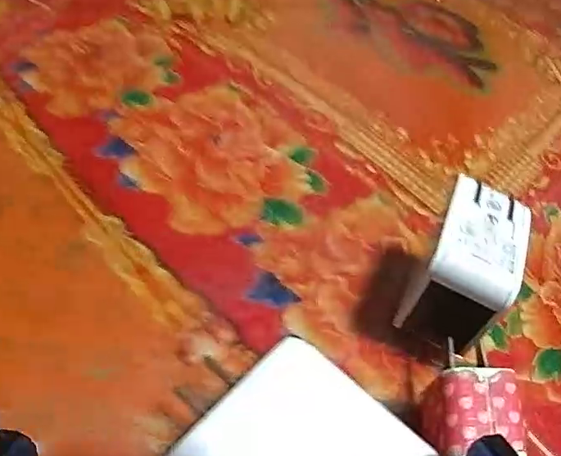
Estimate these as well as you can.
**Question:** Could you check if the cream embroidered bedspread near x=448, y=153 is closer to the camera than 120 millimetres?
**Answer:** I can't see the cream embroidered bedspread here.

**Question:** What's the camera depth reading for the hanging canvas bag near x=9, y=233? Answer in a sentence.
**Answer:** I don't see a hanging canvas bag.

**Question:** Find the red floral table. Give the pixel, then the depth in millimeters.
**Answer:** x=117, y=166, 224 millimetres

